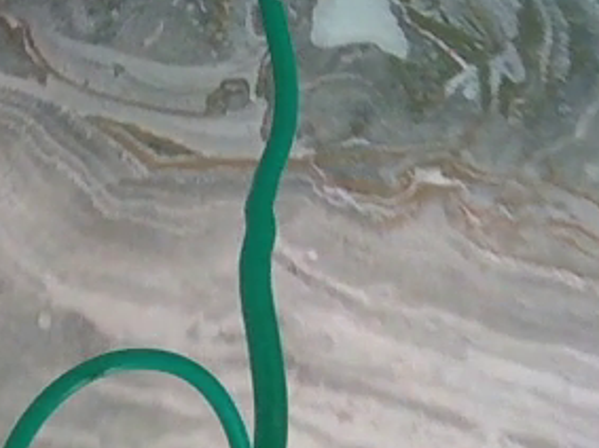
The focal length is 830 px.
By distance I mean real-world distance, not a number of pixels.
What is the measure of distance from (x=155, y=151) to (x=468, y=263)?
6.9cm

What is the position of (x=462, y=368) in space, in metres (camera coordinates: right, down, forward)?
(0.033, 0.030, 0.172)

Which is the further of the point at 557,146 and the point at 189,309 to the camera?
the point at 557,146

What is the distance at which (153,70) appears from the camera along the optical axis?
0.530 feet

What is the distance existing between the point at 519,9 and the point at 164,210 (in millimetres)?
93

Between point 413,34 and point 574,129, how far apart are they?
0.04 m

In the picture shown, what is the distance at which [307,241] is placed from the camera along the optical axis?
166mm

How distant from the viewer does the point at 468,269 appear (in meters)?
0.18

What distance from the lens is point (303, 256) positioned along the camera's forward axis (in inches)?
6.49

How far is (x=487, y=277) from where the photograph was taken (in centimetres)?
17.7

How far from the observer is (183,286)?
15.6 cm

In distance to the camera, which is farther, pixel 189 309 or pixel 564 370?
pixel 564 370

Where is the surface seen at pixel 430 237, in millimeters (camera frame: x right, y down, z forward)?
(27, 3, 175)

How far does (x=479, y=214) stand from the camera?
0.589ft

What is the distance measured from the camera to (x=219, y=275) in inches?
6.25

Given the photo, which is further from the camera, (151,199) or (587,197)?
(587,197)

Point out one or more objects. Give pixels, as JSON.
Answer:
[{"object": "green cable", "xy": [259, 265]}]

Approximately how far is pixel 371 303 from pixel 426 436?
29 millimetres
